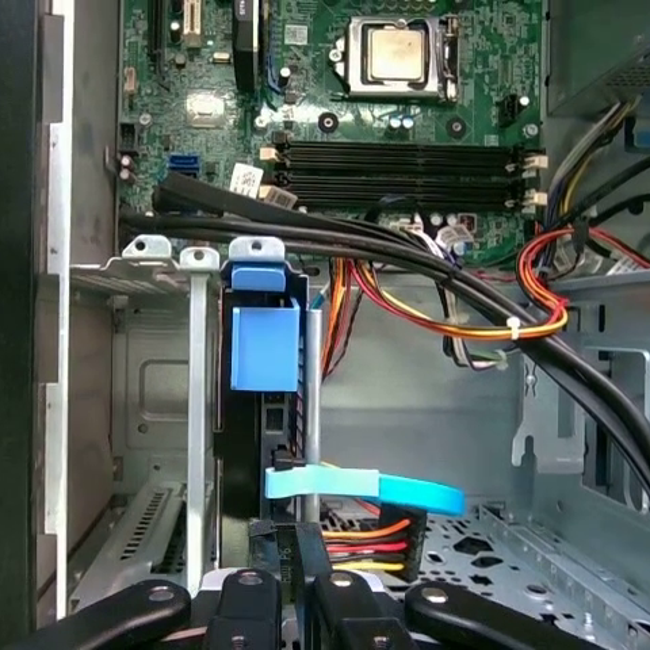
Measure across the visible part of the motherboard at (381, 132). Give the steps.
Actual size ≈ 24.1 cm
Edge pixels: (121, 132), (539, 132)
Size in pixels = 539 - 121 = 418 px
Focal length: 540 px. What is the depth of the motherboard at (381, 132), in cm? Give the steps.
Distance = focal length * actual size / size in pixels = 540 * 24.1 / 418 = 31.1 cm
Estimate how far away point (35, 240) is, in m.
0.150
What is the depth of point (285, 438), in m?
0.173
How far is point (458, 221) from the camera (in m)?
0.302
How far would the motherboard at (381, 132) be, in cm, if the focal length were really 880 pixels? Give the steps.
Distance = focal length * actual size / size in pixels = 880 * 24.1 / 418 = 50.7 cm
